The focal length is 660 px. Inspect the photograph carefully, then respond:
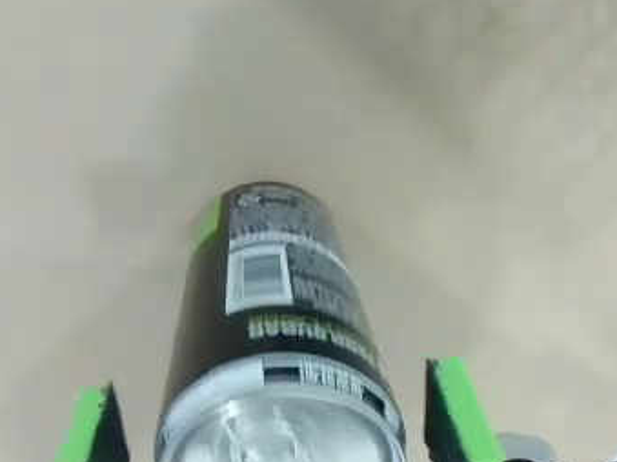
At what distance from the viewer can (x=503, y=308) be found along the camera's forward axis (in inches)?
11.02

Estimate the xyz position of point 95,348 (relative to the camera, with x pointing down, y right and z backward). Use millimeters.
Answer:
(51, -90, -270)

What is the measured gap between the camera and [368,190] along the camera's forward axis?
25.5 centimetres

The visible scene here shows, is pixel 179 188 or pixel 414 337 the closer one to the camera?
pixel 179 188

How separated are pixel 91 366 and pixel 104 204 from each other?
75mm

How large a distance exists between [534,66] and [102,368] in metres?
0.218

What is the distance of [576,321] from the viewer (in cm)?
28.7

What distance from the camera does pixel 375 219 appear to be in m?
0.260

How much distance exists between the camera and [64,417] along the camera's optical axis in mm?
281

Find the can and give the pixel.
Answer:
(272, 348)

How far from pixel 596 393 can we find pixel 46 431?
266mm

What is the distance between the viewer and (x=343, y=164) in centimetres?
25.0

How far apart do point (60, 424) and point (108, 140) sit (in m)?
0.137

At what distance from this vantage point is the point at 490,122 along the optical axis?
0.819 ft

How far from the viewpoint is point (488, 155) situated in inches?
10.01

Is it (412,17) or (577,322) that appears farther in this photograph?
(577,322)

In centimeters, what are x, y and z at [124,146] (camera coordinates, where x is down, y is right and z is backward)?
(-3.2, -6.9, -24.0)

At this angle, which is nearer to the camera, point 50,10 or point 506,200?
point 50,10
